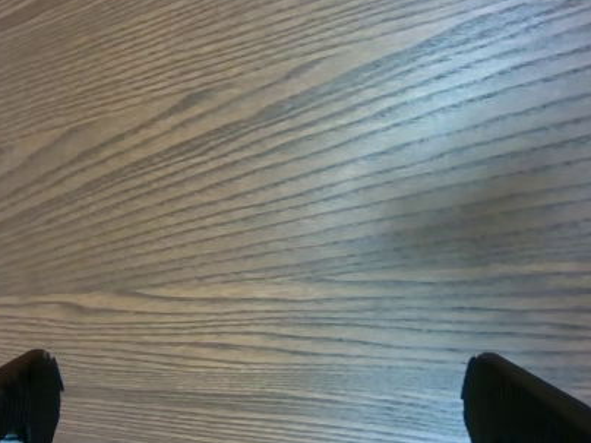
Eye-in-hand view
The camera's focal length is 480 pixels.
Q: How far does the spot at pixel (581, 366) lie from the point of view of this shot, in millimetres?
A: 237
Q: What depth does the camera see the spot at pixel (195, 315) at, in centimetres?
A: 30.9
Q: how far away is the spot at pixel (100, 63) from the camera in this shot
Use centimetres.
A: 30.4
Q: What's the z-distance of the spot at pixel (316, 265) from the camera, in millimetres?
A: 274
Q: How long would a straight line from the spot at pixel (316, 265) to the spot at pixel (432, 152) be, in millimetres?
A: 88
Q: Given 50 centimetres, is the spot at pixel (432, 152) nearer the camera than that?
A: Yep.
